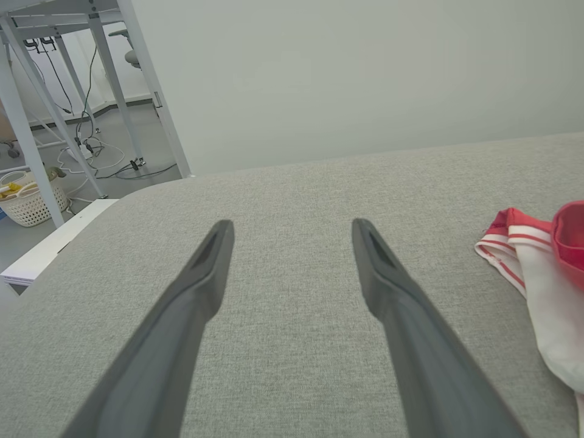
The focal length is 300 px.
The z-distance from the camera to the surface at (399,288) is 7.6 centimeters.
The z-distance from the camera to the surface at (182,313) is 6.9 centimeters.
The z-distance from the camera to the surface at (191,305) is 7.2 centimeters.
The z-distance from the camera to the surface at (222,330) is 23.1 centimeters.
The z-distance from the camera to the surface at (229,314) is 24.1 centimeters.
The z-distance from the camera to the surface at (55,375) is 22.1 centimeters.
